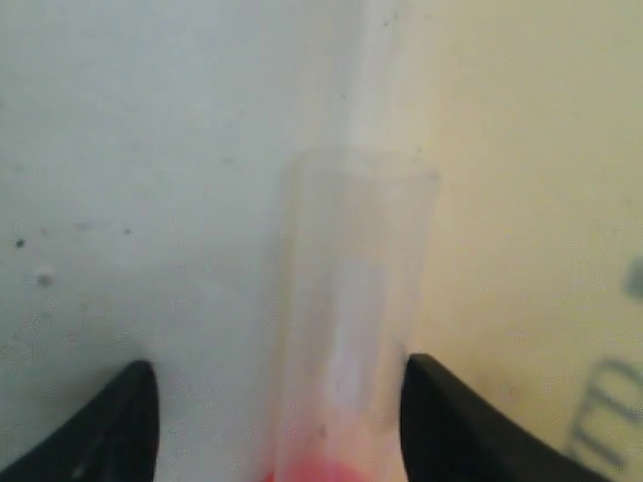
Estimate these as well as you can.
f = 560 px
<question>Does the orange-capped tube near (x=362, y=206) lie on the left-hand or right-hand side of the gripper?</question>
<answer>right</answer>
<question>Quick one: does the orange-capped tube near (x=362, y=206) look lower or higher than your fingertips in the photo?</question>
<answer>higher</answer>
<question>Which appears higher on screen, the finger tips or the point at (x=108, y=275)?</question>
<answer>the point at (x=108, y=275)</answer>
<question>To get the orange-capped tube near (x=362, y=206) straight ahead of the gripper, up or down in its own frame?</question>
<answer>up</answer>
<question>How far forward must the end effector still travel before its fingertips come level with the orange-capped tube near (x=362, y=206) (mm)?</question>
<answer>roughly 6 mm</answer>
